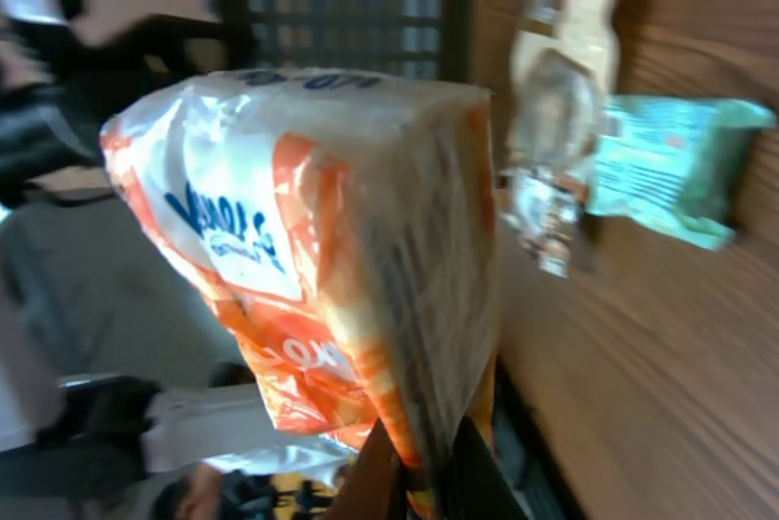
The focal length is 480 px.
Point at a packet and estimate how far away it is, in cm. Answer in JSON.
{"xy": [674, 141], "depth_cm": 24.1}
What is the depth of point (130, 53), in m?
0.315
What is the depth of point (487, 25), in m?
0.517
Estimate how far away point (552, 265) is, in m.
0.358
